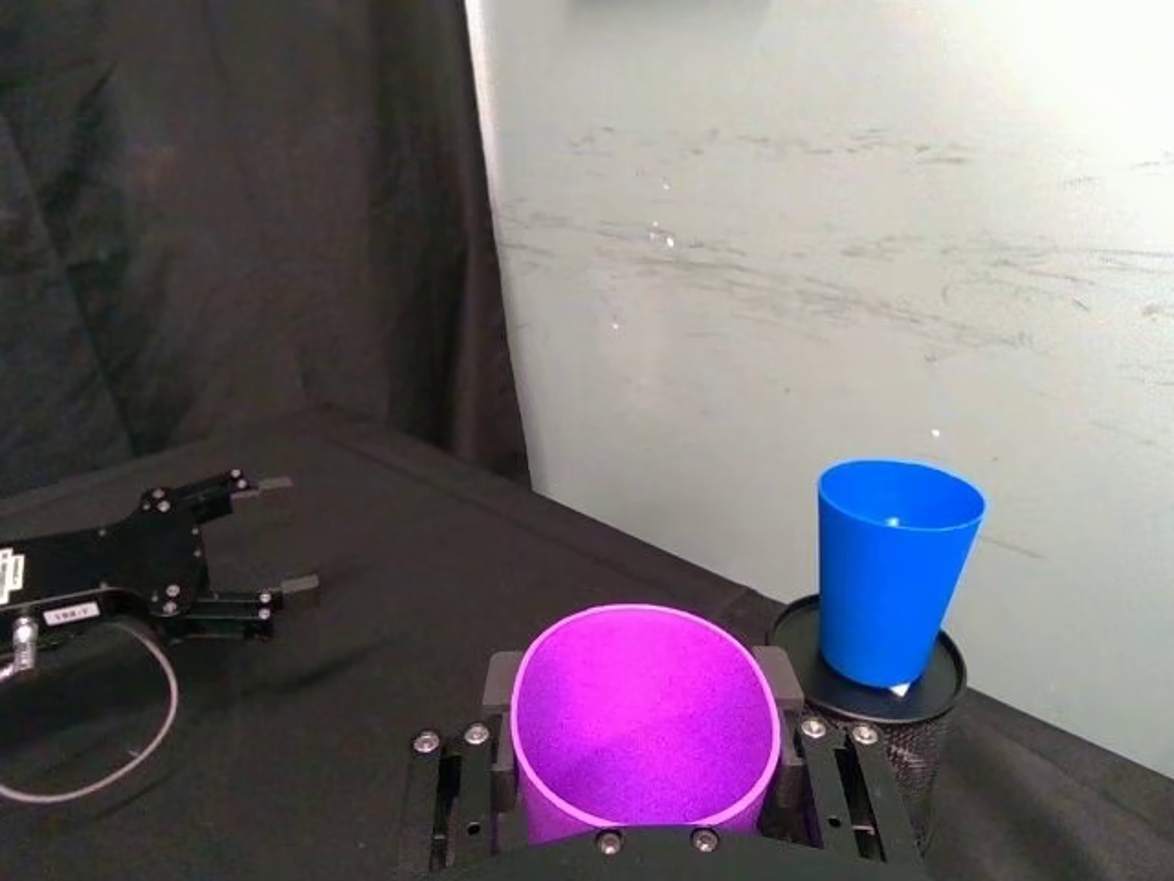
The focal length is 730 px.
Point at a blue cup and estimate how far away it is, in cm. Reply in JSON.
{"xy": [886, 615], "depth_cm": 28.2}
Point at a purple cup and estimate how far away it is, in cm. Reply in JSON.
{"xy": [642, 720], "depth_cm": 16.7}
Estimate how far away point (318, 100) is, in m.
0.77
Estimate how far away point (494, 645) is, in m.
0.48
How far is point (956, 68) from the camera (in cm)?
56.1
